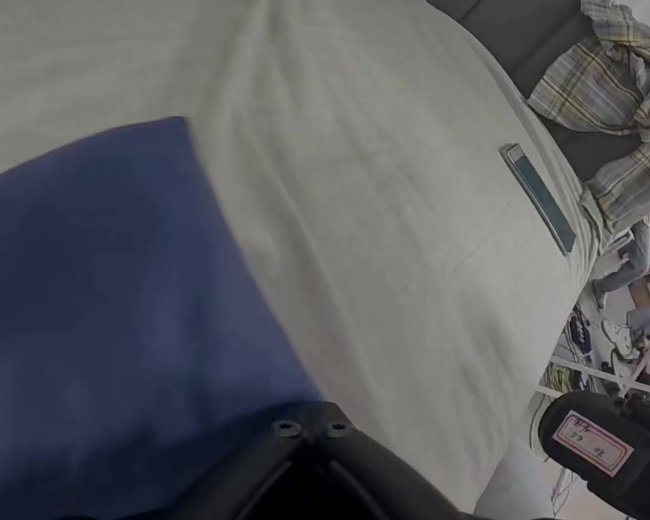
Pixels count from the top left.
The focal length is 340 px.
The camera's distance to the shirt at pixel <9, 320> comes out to 85 millimetres.
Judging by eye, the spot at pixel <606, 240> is 485 millimetres from the camera.
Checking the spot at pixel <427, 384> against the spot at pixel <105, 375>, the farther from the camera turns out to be the spot at pixel <427, 384>.
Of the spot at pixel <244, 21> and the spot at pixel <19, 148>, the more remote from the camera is the spot at pixel <244, 21>.
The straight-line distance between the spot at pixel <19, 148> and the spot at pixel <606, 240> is 745 millimetres.
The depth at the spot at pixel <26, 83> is 117 millimetres.
